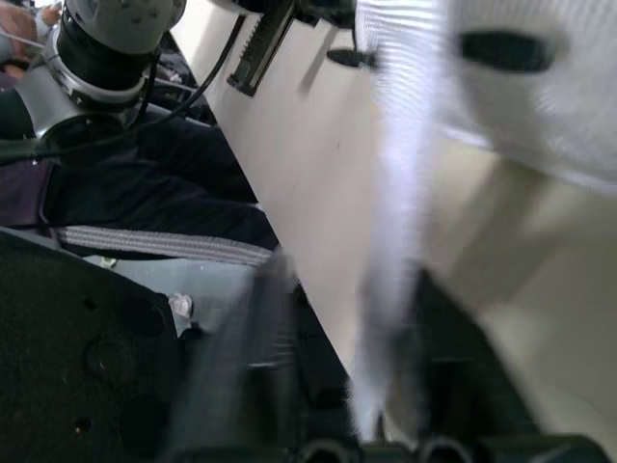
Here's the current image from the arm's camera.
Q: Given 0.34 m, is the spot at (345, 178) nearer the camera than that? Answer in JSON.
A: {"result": true}
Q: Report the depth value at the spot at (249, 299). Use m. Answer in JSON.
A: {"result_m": 0.076}
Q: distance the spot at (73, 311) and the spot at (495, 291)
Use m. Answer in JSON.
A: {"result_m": 0.192}
